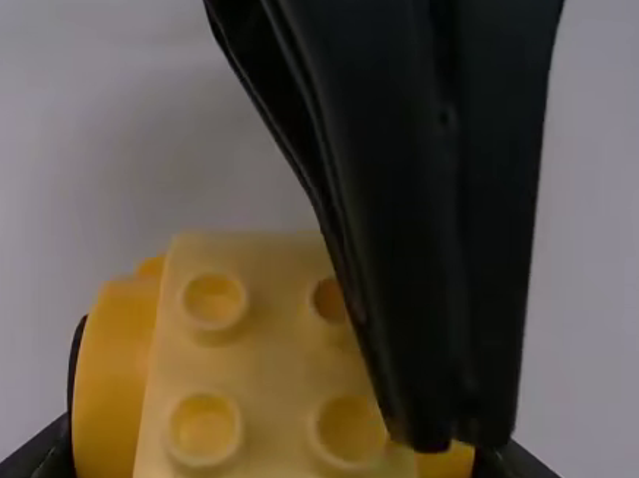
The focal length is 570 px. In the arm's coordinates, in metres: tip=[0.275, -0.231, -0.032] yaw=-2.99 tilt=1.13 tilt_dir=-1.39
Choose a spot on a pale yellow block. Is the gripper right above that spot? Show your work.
Pale yellow block: pixel (268, 388)
Spot straight below the gripper: (265, 446)
Offset right in the image ≈ 0.001 m
Offset up in the image ≈ -0.004 m
Image right, in the arm's axes = (cos(yaw), sin(yaw)) = (cos(-2.99), sin(-2.99)) = (-0.989, -0.151)
Image up, in the arm's axes = (-sin(yaw), cos(yaw)) = (0.151, -0.989)
Move = offset right × image right + offset up × image up = 0.001 × (-0.989, -0.151) + (-0.004) × (0.151, -0.989) = (-0.002, 0.004) m
Goal = tip + move = (0.275, -0.231) + (-0.002, 0.004) = (0.273, -0.227) m
Length of the move = √((-0.002)² + 0.004²) = 0.004 m
Lined up (within 0.02 m)? 0.004 < 0.02, so yes
